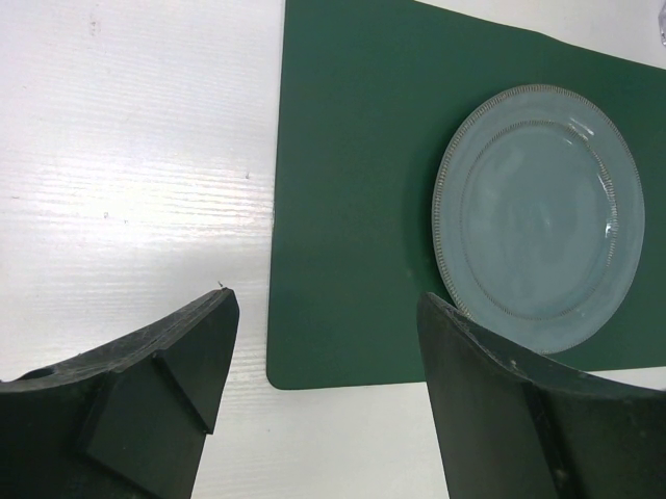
The TCP must translate sideways to align with the grey-blue plate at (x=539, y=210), by seven inches to the right.
Straight-line range from the fingertips to the dark green placemat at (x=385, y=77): nine inches.
The approach depth from the fingertips to the grey-blue plate is about seven inches.
